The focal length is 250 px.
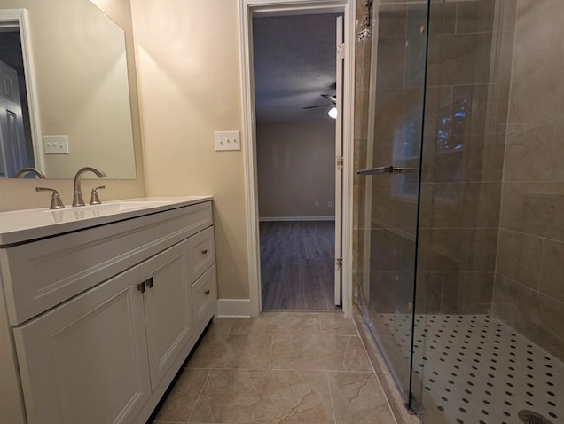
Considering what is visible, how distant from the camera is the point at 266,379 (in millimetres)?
1217

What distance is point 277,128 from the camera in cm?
552

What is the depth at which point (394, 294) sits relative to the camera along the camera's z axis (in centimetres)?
131

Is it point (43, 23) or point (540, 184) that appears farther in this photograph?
point (540, 184)

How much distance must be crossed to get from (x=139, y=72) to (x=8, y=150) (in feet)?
3.26

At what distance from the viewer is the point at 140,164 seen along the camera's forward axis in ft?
5.62

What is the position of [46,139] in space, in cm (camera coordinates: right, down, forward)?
(-105, -32, 112)

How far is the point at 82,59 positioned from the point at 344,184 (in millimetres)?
1627

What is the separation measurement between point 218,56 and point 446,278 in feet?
6.77

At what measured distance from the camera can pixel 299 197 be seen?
224 inches

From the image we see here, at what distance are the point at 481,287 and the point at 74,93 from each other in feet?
8.52

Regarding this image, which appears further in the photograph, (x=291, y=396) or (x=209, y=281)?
(x=209, y=281)

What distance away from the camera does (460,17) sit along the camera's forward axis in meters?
1.46

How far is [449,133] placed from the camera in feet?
5.05

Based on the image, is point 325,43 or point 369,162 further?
point 325,43

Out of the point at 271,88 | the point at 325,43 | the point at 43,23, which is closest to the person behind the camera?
the point at 43,23

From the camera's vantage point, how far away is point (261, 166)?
18.4ft

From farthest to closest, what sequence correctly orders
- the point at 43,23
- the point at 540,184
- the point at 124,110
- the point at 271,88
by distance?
1. the point at 271,88
2. the point at 124,110
3. the point at 540,184
4. the point at 43,23

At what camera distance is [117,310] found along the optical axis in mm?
797

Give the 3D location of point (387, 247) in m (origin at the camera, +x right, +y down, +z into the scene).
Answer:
(0.60, 0.20, 1.44)

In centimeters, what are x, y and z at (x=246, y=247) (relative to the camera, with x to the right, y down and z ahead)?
(-25, 25, 176)

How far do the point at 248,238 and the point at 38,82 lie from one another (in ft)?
4.21

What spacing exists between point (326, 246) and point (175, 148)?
8.20ft
